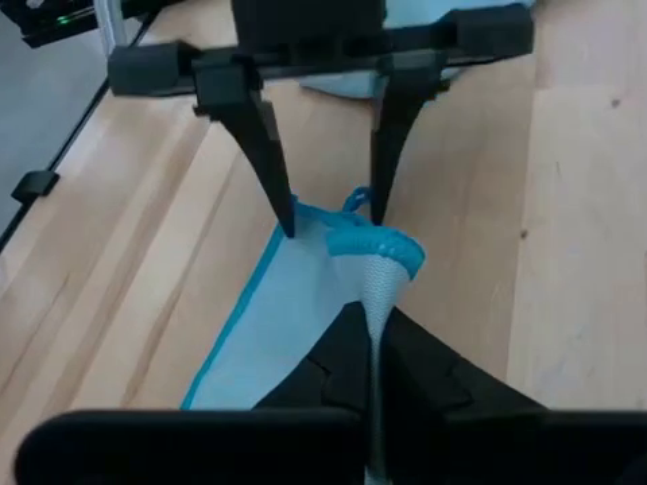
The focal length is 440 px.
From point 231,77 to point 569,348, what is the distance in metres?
0.177

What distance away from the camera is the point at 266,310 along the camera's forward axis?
236 mm

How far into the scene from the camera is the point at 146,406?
23.3 centimetres

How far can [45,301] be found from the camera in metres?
0.319

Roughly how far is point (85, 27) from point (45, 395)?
54.2 cm

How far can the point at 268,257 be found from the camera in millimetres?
254

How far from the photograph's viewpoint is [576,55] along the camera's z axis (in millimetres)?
243

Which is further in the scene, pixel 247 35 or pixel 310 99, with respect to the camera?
pixel 310 99

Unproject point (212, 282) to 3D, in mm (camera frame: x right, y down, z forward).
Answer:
(-67, 24, 263)

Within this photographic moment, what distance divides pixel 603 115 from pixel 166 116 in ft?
1.102

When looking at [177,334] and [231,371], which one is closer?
[231,371]

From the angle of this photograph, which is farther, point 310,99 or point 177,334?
point 310,99

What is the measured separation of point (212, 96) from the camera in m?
0.190

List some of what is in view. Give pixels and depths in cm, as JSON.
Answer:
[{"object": "bunched hem", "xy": [378, 249], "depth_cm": 10.6}]

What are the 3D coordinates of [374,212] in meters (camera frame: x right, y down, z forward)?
(0.026, -0.015, 0.223)

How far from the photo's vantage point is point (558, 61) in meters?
0.246

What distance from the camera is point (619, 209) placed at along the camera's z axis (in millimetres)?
189

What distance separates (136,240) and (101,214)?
6.0 centimetres
